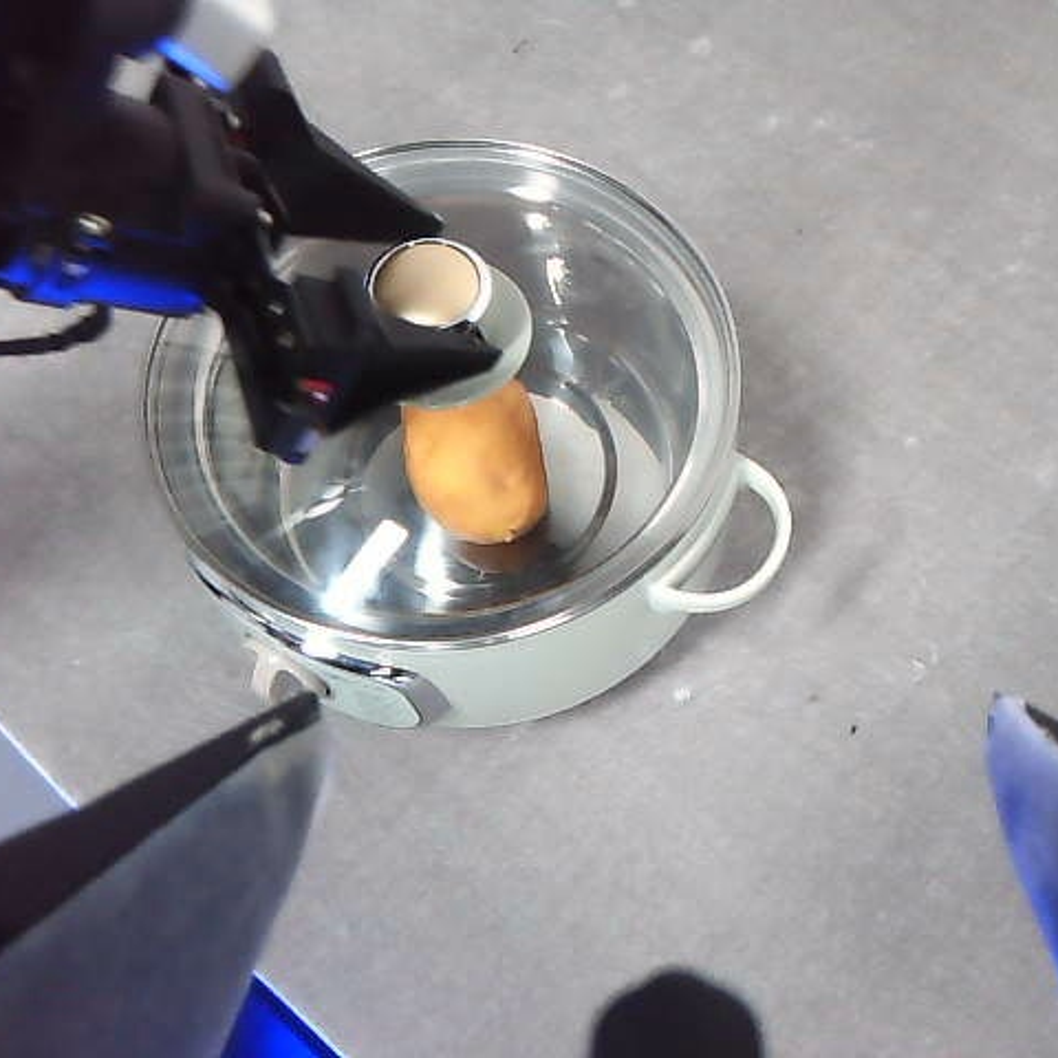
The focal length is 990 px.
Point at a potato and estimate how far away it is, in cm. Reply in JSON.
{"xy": [474, 461], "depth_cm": 42.9}
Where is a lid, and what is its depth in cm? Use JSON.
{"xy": [327, 545], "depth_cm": 45.5}
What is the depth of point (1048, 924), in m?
0.111
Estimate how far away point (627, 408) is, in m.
0.496
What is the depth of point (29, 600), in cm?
50.4
